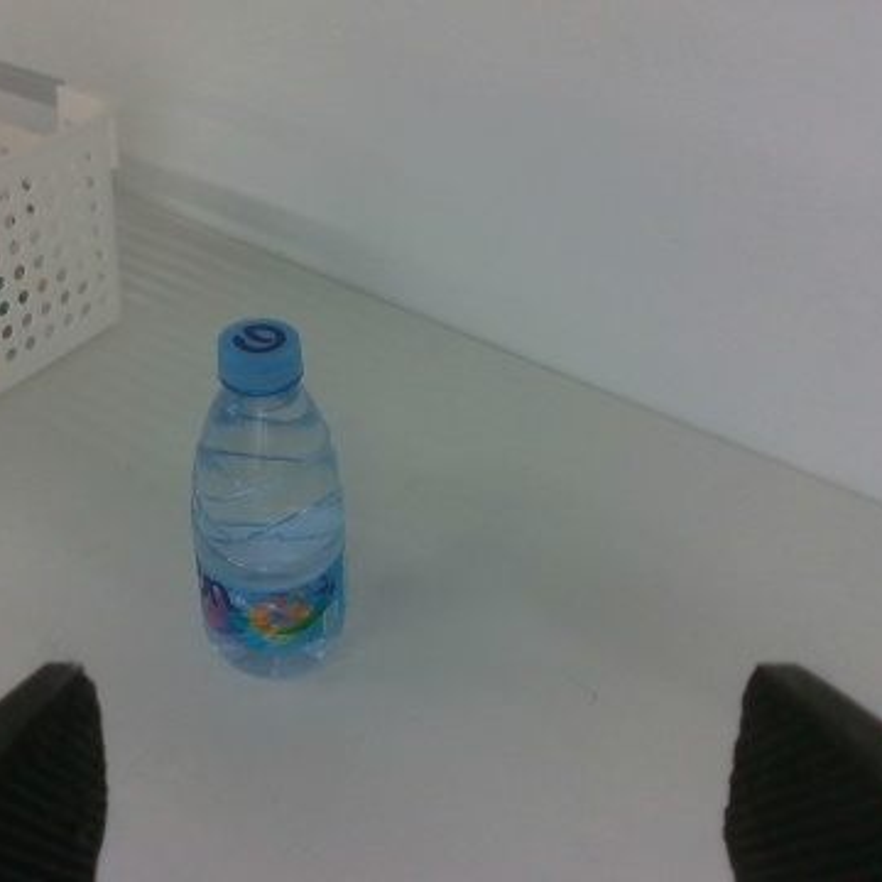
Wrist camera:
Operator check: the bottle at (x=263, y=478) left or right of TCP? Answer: Left.
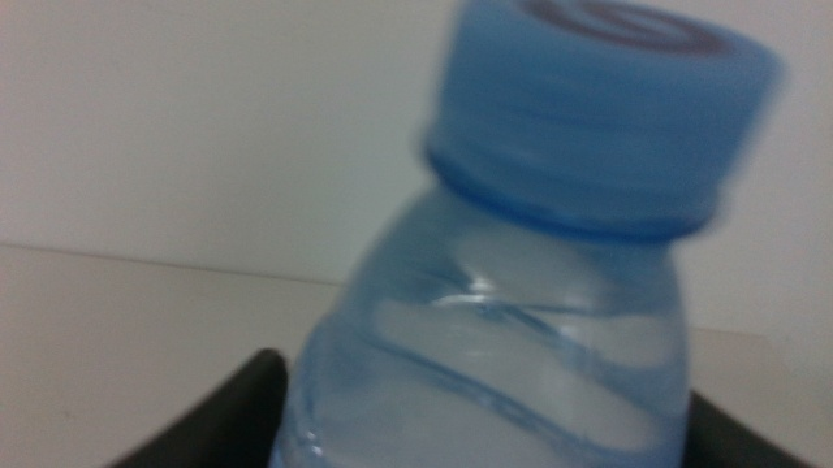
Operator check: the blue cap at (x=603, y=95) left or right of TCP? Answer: Right.
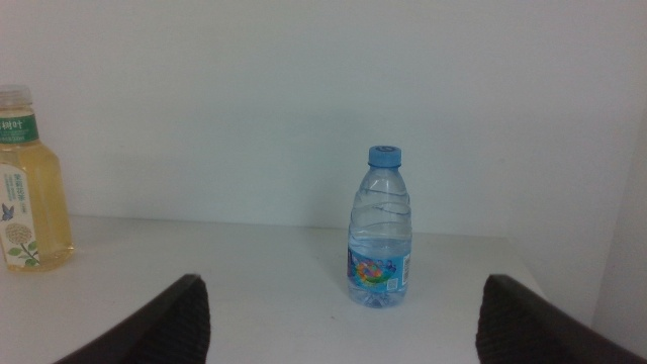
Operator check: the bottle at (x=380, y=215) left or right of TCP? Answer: Right.
